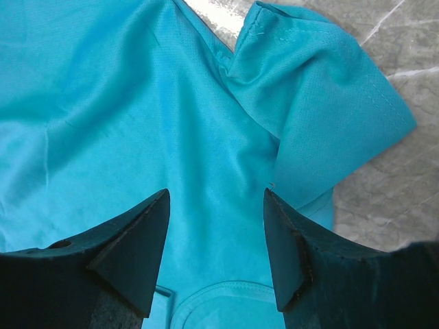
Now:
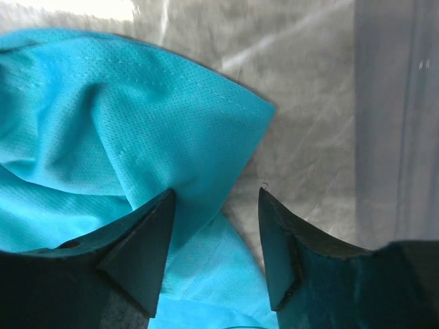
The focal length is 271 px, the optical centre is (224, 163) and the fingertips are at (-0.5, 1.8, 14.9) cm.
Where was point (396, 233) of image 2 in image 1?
out of view
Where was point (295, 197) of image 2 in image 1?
[392, 196]
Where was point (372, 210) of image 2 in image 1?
out of view
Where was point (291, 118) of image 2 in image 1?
[424, 132]
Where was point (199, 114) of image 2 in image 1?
[363, 105]
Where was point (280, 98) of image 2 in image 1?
[423, 114]
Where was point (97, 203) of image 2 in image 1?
[256, 133]
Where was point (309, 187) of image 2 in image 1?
[407, 193]
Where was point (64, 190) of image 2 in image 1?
[247, 111]
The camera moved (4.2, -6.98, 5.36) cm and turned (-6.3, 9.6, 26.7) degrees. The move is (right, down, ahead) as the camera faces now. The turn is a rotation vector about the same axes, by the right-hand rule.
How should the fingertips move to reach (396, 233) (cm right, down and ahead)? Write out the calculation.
In image 1: out of view, so can't triangulate
Depth ≈ 18.8 cm
Right of the camera ≈ 12.1 cm
Down from the camera ≈ 5.0 cm
From the fingertips = (right, down, depth) - fingertips = (12.1, 5.0, 18.8) - (-0.5, 1.8, 14.9) = (12.6, 3.2, 3.9) cm
Would closing now pinch that exact spot? no
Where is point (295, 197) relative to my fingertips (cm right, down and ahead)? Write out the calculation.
In image 1: (392, 196)
Lens distortion: small
Without the rotation = (392, 196) rotated by (6.3, -9.6, -26.7) degrees = (328, 103)
Shift in y = 103 - 197 = -94 px
Pixels from centre = 103 - 163 = -60 px
Depth = (focal length * move down - pixels from centre * move ahead) / shift = (271 * (-6.98) - (-60) * 5.36) / (-94) = (-1891.58 - (-321.6)) / (-94) = -1569.98 / (-94) = 16.7 cm
Right of the camera = (x - centre x) * depth / focal length = (295 - 224) * 16.7 / 271 = 4.4 cm
Down from the camera = (y - centre y) * depth / focal length = (197 - 163) * 16.7 / 271 = 2.1 cm
From the fingertips = (right, down, depth) - fingertips = (4.4, 2.1, 16.7) - (-0.5, 1.8, 14.9) = (4.9, 0.3, 1.8) cm
Would closing now pinch that exact spot? maybe
